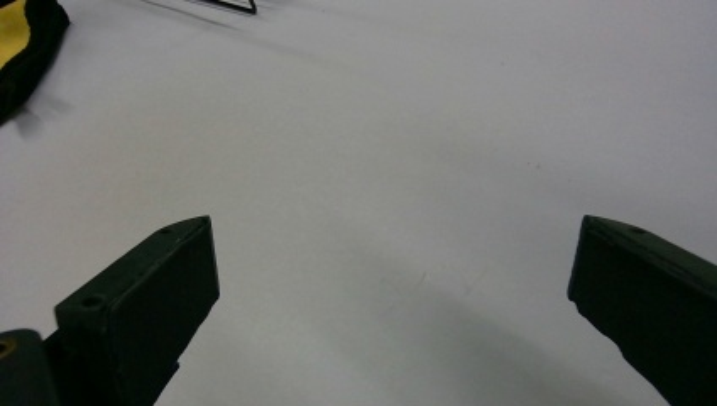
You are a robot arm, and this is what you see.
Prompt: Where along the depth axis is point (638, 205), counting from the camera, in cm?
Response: 15.7 cm

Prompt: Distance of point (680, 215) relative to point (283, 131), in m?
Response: 0.202 m

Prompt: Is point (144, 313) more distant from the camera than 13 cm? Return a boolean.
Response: False

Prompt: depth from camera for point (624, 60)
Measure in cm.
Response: 21.5 cm

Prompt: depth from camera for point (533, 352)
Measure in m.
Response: 0.131 m

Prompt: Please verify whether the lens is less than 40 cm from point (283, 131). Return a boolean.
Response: True

